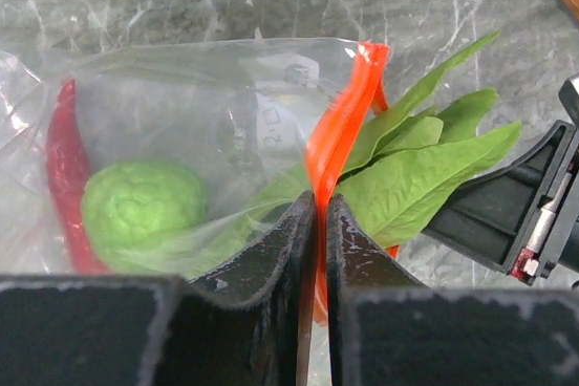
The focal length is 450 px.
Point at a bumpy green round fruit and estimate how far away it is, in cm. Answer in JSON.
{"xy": [146, 194], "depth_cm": 27.2}
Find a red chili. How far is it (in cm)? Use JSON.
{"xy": [68, 171], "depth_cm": 31.0}
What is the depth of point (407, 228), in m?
0.257
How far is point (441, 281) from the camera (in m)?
0.394
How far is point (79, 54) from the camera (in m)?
0.331
